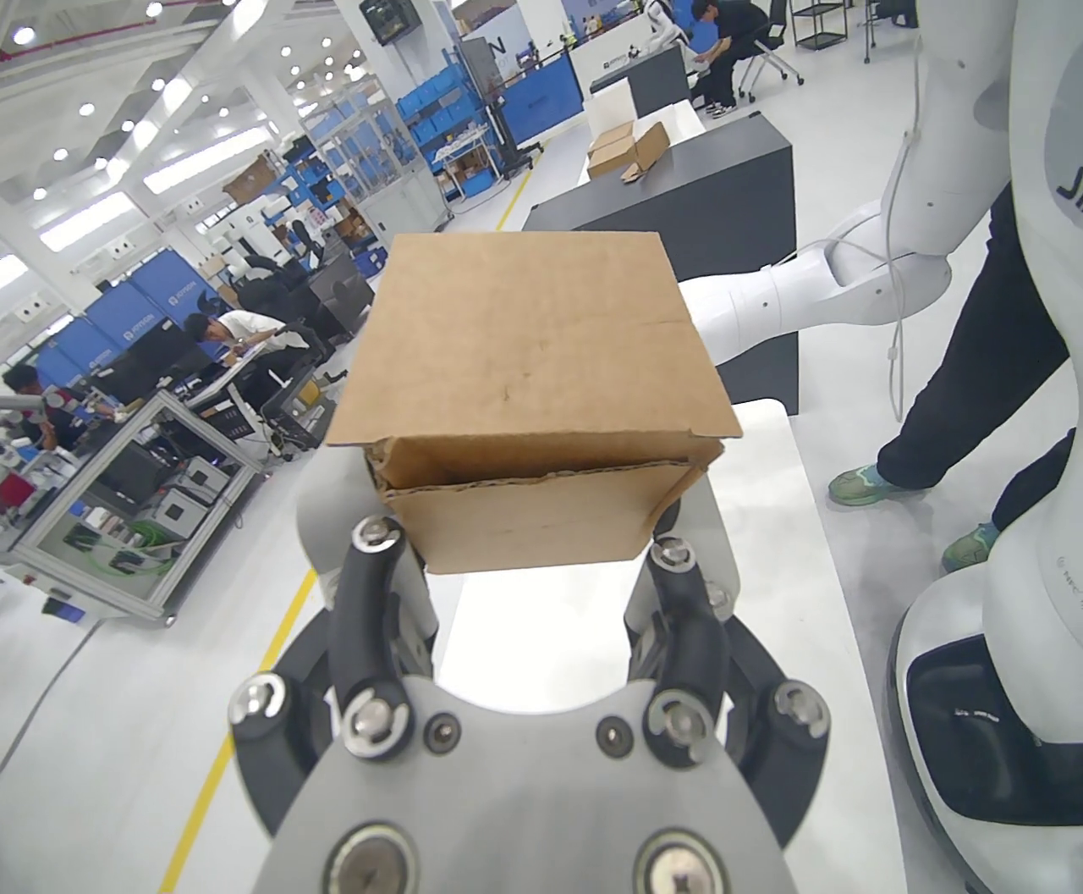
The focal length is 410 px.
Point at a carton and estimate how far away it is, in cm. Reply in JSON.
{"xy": [525, 383], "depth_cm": 8.6}
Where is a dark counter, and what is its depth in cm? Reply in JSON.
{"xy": [701, 201], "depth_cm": 97.8}
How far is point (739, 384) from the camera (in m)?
1.387
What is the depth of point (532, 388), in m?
0.085
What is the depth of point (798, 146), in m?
2.759
